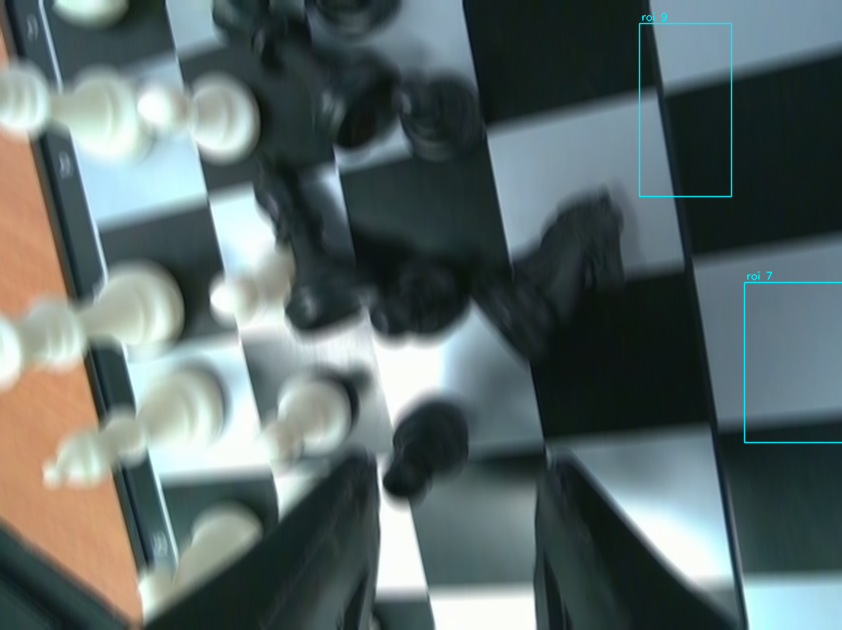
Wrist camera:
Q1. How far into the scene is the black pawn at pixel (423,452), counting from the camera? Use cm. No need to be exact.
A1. 11

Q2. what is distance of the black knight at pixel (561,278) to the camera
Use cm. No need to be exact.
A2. 10

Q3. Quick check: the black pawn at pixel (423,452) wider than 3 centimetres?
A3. No.

